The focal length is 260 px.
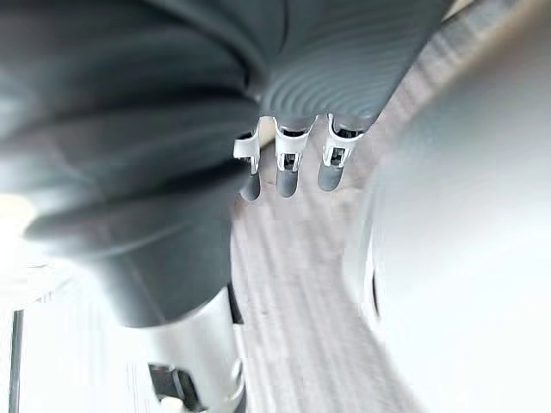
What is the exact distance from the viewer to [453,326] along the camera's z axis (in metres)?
0.11

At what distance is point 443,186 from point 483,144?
20 millimetres

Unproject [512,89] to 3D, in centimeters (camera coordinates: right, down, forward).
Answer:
(8.8, -4.6, 9.3)

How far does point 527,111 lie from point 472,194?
0.03 metres

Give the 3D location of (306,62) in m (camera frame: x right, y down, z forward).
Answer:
(0.009, -0.037, 0.063)

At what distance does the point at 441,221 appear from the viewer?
110mm

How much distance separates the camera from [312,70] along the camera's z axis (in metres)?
0.07

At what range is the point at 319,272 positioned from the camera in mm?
641

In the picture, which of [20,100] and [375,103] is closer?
[20,100]

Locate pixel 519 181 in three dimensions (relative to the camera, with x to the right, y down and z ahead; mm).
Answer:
(86, -12, 89)

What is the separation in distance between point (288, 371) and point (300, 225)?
36.2 cm

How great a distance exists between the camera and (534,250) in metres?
0.09

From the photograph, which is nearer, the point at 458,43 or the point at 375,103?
the point at 375,103

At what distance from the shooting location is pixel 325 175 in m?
0.19

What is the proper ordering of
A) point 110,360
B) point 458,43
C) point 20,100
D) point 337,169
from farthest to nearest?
point 110,360
point 458,43
point 337,169
point 20,100

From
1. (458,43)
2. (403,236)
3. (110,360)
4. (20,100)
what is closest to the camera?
(20,100)

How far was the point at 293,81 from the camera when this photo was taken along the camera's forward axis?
68mm

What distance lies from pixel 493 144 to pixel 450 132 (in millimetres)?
19

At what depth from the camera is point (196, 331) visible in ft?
0.20

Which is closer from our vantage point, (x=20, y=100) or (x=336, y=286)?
(x=20, y=100)

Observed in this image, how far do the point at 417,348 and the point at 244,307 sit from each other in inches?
26.56

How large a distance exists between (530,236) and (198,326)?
108 mm

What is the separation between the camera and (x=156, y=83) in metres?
0.04
